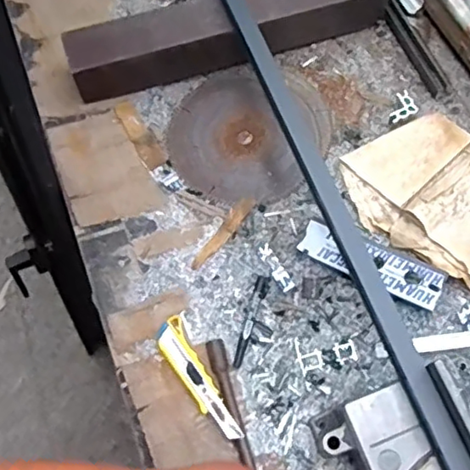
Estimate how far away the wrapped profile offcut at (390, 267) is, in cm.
84.6
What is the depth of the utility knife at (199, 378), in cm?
78.4
